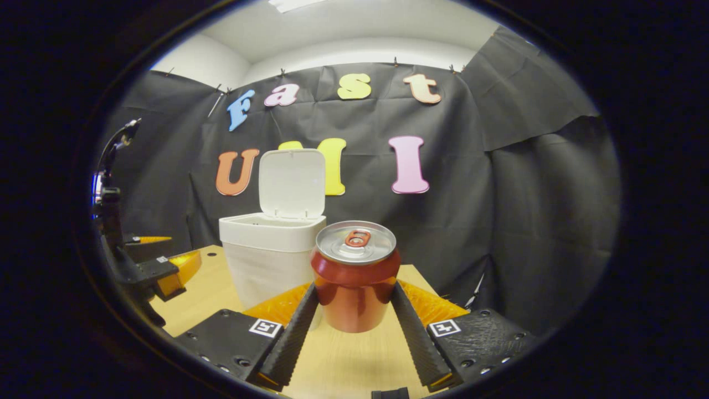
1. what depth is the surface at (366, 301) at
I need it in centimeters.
10.6 centimeters.
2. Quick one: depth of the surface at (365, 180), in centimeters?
78.9 centimeters.
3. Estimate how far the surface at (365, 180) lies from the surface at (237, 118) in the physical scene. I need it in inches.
40.0 inches.
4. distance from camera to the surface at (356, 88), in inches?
31.8 inches.
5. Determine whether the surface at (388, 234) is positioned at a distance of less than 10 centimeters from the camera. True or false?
False.
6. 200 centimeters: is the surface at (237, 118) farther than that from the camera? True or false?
False.
